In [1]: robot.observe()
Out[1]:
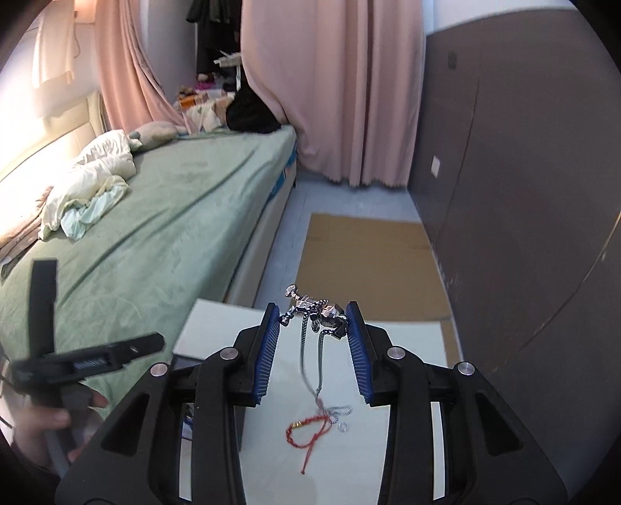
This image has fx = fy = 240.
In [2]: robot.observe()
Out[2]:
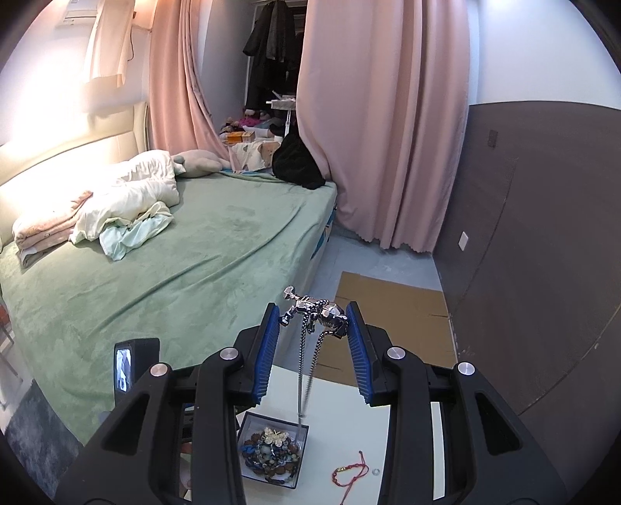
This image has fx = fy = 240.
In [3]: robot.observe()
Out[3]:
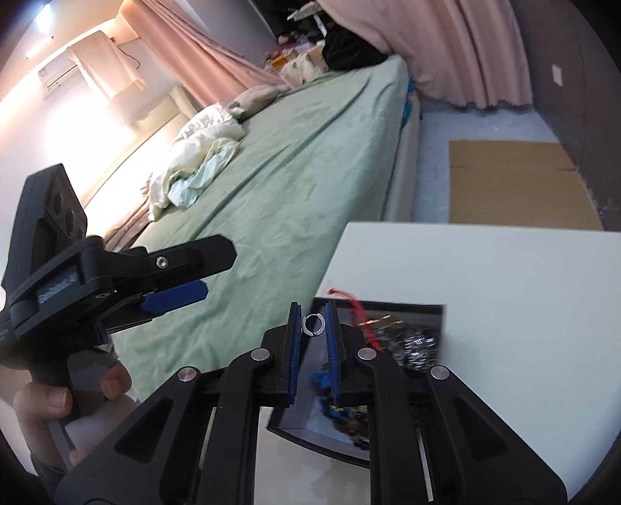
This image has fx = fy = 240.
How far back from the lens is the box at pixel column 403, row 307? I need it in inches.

6in.

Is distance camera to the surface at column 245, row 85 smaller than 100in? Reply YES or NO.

YES.

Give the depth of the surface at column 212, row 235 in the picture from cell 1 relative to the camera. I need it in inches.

22in.

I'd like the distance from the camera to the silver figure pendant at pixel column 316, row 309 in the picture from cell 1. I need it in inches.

5in.

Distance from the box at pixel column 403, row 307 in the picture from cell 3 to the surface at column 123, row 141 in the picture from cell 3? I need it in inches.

92in.

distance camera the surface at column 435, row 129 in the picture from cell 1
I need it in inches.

43in.

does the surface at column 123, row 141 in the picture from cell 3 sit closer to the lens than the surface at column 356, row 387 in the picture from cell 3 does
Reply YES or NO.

NO.

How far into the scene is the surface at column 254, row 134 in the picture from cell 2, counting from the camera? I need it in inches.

69in.

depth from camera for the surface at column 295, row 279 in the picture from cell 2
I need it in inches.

31in.

